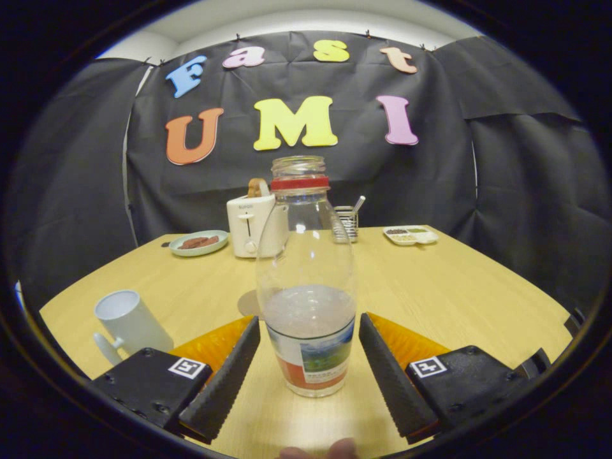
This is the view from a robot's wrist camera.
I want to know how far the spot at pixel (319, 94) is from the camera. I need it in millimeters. 745 millimeters.
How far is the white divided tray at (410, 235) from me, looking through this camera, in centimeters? 57.1 centimeters.
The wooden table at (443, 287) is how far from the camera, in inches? 12.4 inches.
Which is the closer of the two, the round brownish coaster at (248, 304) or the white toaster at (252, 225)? The round brownish coaster.
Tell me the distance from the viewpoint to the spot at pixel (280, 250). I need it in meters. 0.116 meters.
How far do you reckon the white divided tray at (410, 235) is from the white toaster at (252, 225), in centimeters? 45.2 centimeters.
